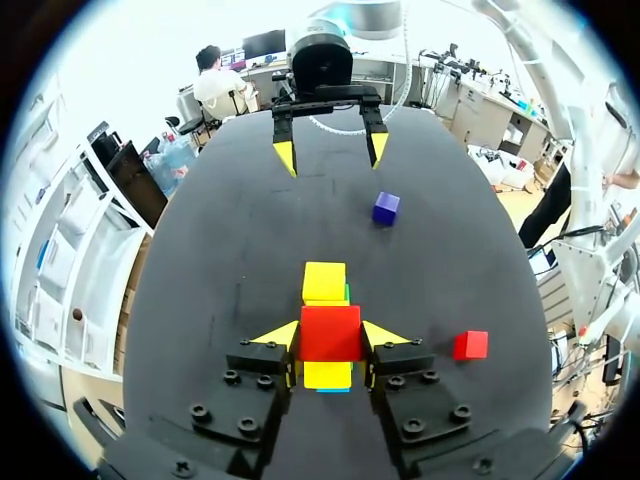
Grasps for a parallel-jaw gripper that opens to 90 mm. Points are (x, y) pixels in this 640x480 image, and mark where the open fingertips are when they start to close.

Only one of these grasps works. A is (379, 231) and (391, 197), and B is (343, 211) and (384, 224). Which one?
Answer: A

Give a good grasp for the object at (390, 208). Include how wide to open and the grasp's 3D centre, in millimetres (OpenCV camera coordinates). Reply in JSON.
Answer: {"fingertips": [[369, 207], [401, 218]], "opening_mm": 50, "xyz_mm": [80, -46, 294]}

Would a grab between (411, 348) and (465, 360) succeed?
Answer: No

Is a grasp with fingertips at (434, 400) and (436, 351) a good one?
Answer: No

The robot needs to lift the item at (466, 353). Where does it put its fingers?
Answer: [[462, 324], [466, 370]]

